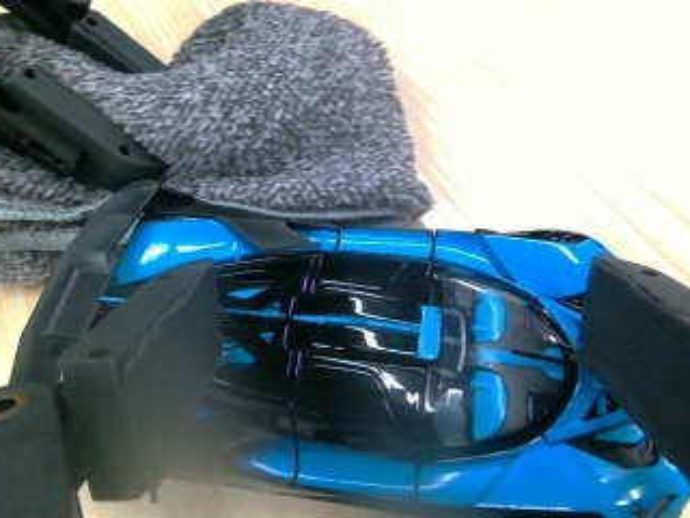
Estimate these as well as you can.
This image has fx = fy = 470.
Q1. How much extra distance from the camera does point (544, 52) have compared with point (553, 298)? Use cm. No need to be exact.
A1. 7

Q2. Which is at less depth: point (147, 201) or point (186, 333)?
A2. point (186, 333)

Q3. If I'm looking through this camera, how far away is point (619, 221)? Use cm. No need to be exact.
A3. 14

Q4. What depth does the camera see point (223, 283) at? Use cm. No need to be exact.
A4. 11

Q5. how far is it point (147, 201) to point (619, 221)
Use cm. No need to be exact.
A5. 14

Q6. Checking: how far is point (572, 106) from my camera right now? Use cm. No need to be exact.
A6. 16

